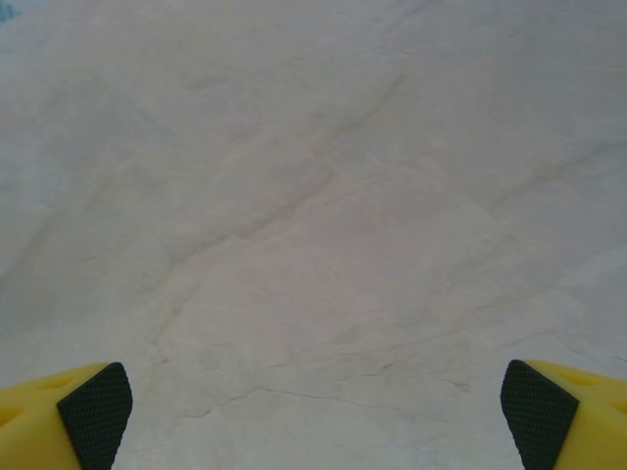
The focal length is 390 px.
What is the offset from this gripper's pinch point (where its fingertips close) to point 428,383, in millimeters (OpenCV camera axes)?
(78, 63, 163)

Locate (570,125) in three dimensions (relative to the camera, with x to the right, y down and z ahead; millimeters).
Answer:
(182, -77, 266)

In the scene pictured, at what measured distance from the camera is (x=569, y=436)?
0.070 meters

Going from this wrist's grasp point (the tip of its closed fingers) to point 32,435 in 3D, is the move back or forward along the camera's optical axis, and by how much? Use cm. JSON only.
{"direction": "back", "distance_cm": 3.0}

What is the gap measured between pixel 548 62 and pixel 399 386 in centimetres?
25.6

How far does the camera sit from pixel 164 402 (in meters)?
0.302

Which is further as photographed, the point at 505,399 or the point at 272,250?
the point at 272,250

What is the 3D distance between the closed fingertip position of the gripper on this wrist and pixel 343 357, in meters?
0.189

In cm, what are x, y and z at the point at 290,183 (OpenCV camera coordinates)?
(-1.5, -4.3, 31.2)

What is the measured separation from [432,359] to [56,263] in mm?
340

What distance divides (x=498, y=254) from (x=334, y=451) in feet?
0.575

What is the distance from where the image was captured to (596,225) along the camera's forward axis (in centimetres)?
24.9

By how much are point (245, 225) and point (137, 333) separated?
0.129 m

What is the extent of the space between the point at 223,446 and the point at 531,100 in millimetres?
338

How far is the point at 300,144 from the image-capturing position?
0.317 m

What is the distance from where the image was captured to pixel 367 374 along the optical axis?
0.875 ft

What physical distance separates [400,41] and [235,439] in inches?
13.23

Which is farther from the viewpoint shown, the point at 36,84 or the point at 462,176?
the point at 36,84

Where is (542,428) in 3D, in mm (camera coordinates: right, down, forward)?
(48, 39, 78)

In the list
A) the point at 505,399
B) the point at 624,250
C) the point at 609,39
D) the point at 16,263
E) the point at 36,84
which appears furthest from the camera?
the point at 36,84

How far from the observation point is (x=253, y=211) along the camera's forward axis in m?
0.316

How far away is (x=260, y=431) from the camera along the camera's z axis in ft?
0.911

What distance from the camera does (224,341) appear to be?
0.299 metres

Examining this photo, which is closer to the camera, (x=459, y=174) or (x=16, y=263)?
(x=459, y=174)

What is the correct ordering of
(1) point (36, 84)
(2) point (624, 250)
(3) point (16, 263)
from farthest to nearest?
(1) point (36, 84) > (3) point (16, 263) > (2) point (624, 250)

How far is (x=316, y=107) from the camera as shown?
1.051 ft

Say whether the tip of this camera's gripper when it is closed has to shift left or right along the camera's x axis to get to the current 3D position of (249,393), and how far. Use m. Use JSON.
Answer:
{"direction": "left", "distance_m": 0.046}
